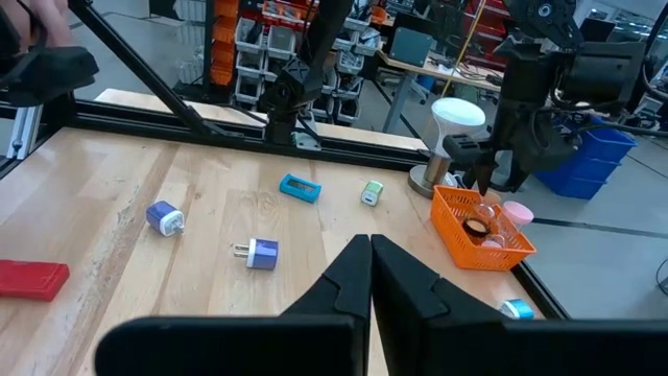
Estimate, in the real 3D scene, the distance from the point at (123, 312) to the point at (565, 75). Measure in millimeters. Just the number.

540

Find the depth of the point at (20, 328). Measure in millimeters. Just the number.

296

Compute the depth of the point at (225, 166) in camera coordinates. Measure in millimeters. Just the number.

578

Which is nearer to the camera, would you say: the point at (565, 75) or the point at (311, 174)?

point at (565, 75)

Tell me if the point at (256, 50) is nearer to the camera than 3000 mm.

yep

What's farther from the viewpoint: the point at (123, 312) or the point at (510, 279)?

point at (510, 279)

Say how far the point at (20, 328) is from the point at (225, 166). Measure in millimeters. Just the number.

338

